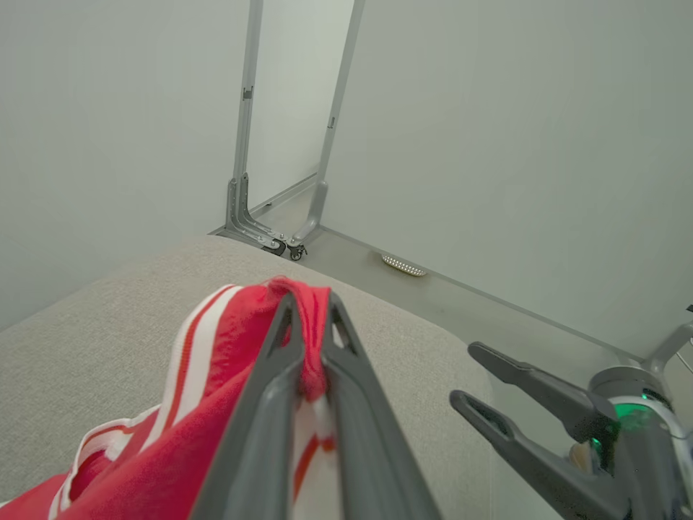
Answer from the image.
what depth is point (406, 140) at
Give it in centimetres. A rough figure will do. 111
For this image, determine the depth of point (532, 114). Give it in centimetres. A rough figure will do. 97
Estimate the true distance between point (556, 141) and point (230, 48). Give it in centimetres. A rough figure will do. 90
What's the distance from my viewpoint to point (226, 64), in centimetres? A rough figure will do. 92
